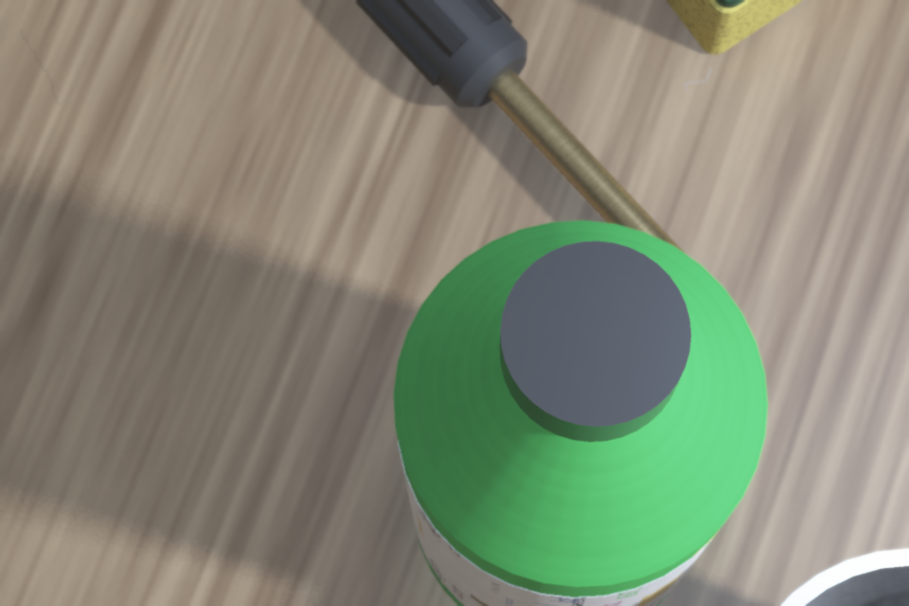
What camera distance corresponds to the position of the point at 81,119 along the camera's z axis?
50.7cm

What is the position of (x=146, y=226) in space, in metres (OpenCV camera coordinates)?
(-0.075, -0.019, 0.500)

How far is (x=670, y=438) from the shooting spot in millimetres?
342

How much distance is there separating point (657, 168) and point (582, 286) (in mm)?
185

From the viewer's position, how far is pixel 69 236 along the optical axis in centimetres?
50.0

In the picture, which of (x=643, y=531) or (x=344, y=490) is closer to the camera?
(x=643, y=531)

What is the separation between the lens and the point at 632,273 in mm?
323

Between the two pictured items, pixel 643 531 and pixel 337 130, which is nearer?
pixel 643 531

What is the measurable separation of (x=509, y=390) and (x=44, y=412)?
0.192m

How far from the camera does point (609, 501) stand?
34.6 centimetres

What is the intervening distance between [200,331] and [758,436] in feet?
0.569

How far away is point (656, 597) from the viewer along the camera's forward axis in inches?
16.90

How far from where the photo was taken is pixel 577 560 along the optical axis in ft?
1.168

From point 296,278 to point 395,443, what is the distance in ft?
0.155

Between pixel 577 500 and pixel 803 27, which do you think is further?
pixel 803 27

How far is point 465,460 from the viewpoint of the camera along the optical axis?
35.2 cm

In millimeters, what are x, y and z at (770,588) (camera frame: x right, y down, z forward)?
(74, 67, 476)
